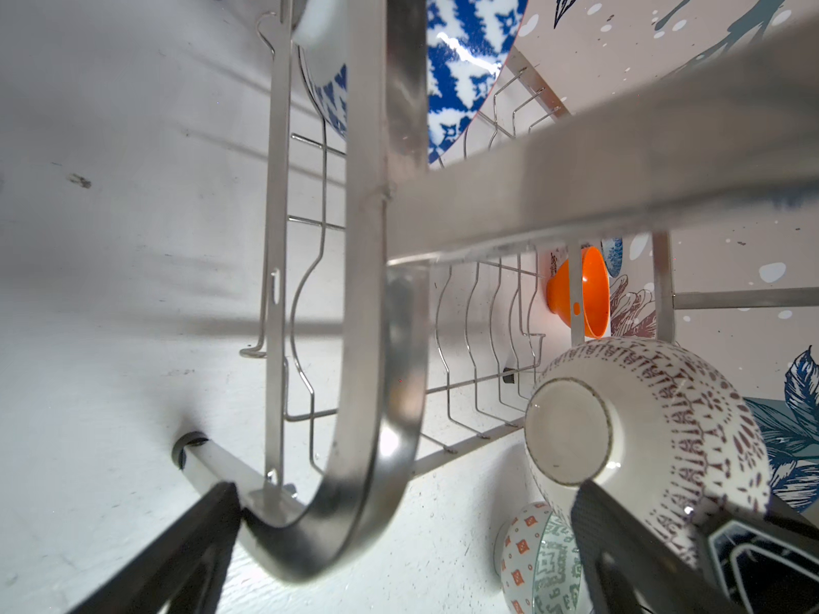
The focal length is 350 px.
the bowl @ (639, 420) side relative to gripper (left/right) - Right
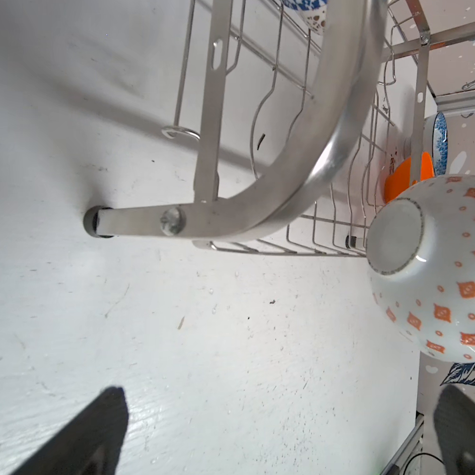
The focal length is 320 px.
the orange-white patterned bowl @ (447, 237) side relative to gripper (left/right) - Right
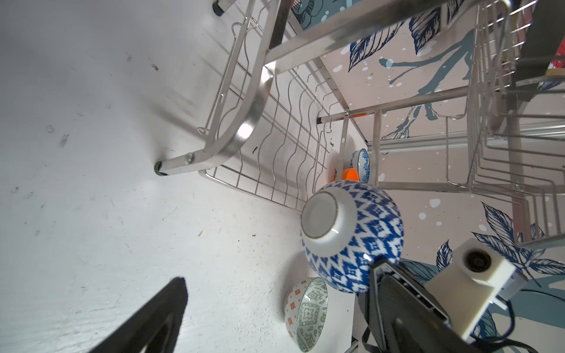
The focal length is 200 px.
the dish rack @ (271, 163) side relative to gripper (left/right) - Left
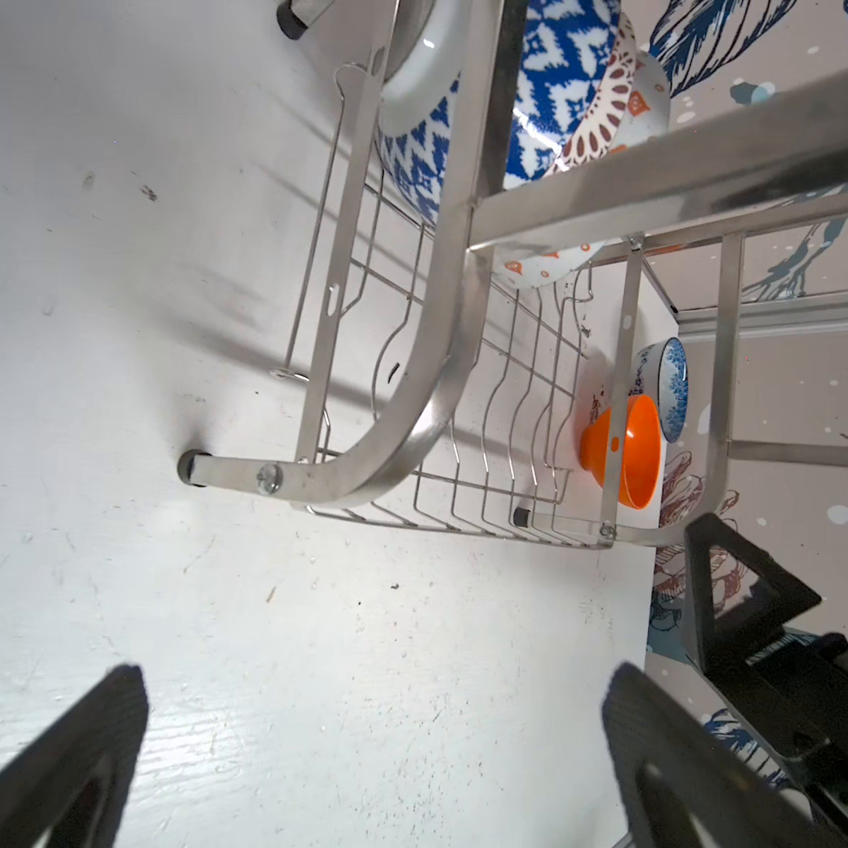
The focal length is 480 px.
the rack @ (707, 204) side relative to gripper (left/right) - Right
